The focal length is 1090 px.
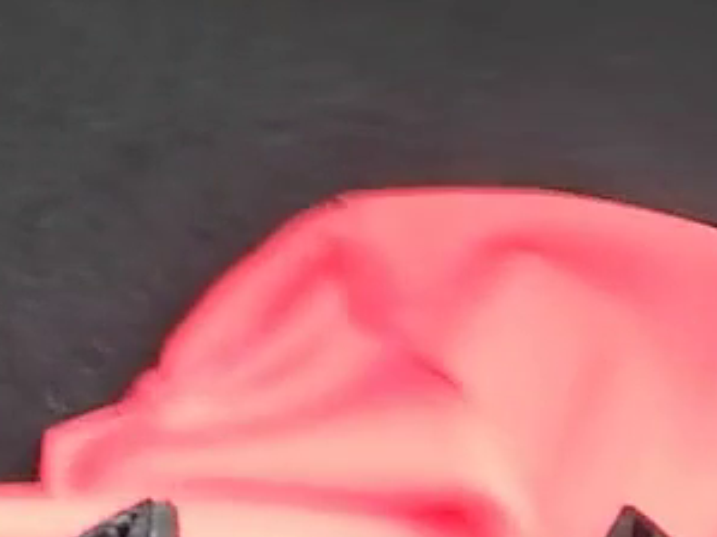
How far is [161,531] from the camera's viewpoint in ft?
0.407

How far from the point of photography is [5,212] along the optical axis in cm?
22.2

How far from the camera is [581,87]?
0.239 meters

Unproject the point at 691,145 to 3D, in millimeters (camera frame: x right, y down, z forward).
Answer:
(68, -25, 240)

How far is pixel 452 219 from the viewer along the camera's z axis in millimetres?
227

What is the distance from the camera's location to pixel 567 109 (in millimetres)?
238

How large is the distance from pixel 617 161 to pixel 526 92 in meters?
0.024

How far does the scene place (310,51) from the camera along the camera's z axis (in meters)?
0.233

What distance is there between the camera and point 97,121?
22.6 centimetres

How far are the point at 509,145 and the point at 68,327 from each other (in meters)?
0.099

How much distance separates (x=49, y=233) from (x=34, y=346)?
0.024 meters

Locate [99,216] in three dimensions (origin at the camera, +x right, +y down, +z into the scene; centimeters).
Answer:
(-5.4, -1.1, 22.4)

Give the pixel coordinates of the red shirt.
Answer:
(425, 411)

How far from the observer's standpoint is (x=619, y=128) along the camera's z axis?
23.8cm

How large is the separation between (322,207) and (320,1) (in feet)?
0.143
